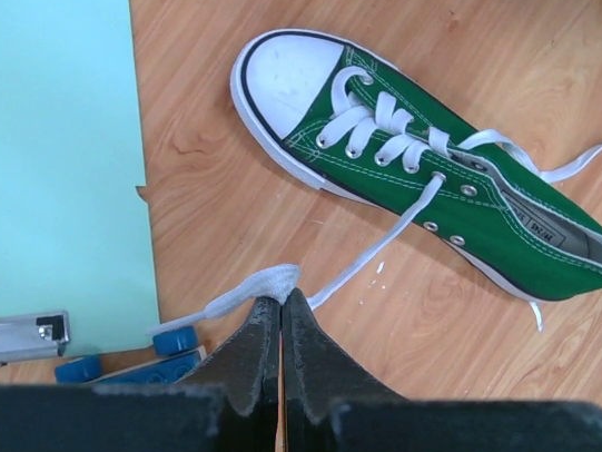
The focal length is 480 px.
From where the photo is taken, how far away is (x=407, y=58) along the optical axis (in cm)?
33.9

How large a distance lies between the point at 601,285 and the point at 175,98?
290mm

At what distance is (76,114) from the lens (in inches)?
12.69

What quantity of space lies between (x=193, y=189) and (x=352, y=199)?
0.107m

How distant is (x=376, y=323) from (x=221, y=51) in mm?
213

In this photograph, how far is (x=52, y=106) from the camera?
0.322 m

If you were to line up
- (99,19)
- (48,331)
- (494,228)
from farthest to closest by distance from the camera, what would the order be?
(99,19) > (48,331) > (494,228)

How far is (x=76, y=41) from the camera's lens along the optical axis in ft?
1.073

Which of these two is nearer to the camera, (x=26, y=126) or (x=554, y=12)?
(x=26, y=126)

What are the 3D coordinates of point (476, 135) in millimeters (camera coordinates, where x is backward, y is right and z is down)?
(-277, 100, -51)

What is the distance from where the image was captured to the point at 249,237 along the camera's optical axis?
0.322 m

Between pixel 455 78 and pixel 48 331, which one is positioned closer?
pixel 48 331

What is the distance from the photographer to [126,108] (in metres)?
0.324

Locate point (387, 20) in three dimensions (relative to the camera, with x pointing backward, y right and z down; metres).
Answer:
(-0.340, 0.060, -0.143)

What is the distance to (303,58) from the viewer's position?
0.292 m

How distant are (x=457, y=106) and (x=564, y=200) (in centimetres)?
9.8

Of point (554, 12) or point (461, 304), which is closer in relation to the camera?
point (461, 304)

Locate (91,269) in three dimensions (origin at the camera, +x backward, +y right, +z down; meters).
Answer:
(-0.313, -0.139, 0.029)

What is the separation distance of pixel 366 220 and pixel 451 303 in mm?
79

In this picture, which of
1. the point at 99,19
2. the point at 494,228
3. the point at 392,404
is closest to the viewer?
the point at 392,404

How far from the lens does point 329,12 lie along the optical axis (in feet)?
1.112

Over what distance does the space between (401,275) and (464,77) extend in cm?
14.5

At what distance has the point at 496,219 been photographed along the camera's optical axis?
27.4 centimetres
